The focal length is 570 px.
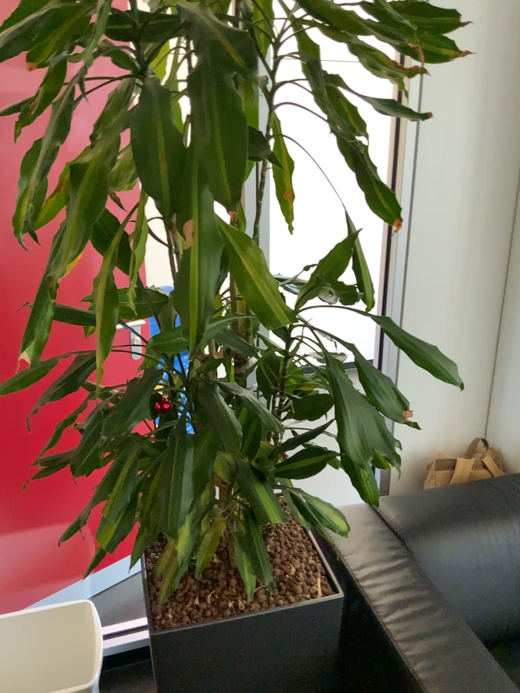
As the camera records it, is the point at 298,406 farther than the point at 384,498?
No

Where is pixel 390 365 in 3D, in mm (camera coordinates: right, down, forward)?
(427, 87, 1874)

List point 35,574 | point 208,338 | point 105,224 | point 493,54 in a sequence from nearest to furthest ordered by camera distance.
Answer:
point 105,224, point 208,338, point 493,54, point 35,574

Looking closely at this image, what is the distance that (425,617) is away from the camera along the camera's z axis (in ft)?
4.07

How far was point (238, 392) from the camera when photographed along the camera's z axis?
40.4 inches

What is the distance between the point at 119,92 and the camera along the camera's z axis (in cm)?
80

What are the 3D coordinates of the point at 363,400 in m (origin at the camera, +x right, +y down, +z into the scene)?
(0.18, 0.11, 0.99)

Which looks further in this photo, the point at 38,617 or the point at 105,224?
the point at 38,617

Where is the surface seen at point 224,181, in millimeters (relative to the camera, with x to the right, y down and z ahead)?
(-37, -173, 632)

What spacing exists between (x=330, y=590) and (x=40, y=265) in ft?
4.23

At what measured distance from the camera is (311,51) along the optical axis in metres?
1.05

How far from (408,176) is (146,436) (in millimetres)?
1111

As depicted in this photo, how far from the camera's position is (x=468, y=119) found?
1671 millimetres

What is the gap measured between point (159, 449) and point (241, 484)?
162 mm

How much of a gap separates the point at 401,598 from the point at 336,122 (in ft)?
3.32

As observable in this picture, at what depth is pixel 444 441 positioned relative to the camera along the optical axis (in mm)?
1986

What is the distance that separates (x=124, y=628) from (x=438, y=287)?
4.91ft

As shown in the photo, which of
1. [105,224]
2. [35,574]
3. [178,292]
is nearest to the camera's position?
[105,224]

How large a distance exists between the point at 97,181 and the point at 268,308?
295mm

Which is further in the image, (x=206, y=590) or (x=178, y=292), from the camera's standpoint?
(x=206, y=590)

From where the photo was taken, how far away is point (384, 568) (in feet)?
4.44

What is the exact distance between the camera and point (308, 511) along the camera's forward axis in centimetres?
103

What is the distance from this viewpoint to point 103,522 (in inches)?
39.7
